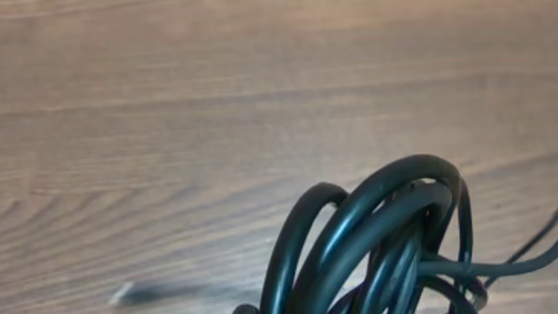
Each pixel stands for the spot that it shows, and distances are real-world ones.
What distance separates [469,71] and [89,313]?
42.0 cm

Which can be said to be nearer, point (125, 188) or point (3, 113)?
point (125, 188)

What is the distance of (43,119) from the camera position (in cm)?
45.4

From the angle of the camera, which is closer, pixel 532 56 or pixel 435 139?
pixel 435 139

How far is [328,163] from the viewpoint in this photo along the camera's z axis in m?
0.45

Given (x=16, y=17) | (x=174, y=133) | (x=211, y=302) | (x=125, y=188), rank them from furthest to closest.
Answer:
(x=16, y=17), (x=174, y=133), (x=125, y=188), (x=211, y=302)

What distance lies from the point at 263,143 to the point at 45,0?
0.941 ft

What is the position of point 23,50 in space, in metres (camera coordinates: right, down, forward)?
(-0.249, -0.104, 0.493)

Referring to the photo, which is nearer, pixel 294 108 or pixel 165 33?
pixel 294 108

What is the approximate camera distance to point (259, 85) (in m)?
0.49

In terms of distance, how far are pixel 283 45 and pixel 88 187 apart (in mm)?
236

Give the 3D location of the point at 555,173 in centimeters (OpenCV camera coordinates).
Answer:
(25.8, 1.5, 45.7)

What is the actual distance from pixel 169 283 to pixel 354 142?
0.20 meters

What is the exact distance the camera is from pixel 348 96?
0.49 m

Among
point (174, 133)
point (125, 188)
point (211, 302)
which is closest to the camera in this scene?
point (211, 302)

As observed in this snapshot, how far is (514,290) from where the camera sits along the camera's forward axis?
15.64 inches

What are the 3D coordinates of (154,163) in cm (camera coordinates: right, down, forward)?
(-10.8, 0.6, 43.7)

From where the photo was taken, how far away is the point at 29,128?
0.45 m

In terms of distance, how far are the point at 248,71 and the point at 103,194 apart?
18.1 centimetres

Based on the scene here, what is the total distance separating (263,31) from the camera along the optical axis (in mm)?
525

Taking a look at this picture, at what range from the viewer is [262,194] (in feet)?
1.40

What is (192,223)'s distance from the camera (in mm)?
410

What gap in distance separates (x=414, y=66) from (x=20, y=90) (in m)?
0.38
